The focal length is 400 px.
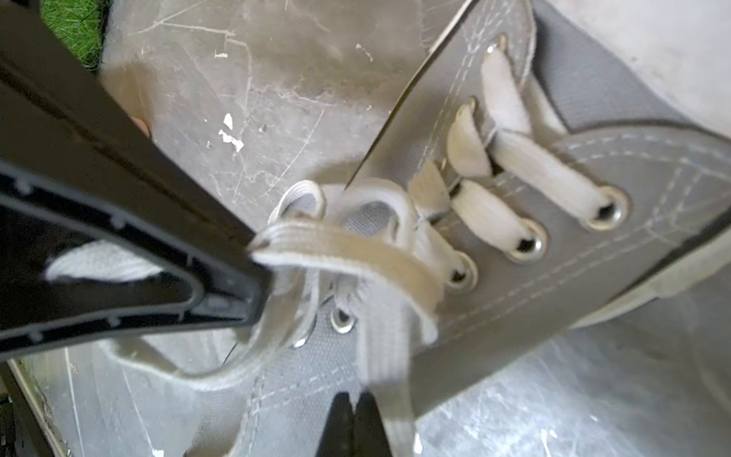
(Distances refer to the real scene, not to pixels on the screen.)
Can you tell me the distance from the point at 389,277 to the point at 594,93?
0.191ft

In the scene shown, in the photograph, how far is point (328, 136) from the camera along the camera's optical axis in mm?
183

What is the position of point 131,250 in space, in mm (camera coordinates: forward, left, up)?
(79, 47, -4)

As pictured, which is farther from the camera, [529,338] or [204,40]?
[204,40]

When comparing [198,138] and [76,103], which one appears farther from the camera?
[198,138]

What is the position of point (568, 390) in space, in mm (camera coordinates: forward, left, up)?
(133, -62, -45)

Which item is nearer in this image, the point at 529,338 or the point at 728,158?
the point at 728,158

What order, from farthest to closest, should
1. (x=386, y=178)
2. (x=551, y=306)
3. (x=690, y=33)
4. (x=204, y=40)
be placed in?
(x=204, y=40) > (x=386, y=178) > (x=551, y=306) > (x=690, y=33)

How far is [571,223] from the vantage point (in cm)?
9.0

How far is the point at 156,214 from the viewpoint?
0.077 metres

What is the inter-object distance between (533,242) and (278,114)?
0.481 feet

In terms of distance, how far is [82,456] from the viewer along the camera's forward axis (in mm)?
330

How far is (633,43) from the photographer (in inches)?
3.22

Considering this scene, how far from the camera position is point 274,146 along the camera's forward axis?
20.3 cm

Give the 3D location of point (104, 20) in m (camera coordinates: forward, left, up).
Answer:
(0.314, 0.221, 0.164)

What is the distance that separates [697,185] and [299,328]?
0.091 m

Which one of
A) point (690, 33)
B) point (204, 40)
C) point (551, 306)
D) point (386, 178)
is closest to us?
point (690, 33)

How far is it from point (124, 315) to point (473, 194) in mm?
83

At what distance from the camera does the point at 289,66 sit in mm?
196

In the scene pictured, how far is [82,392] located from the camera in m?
0.331

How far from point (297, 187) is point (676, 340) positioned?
146 millimetres

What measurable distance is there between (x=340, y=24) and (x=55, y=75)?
12.7cm

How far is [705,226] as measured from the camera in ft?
0.282
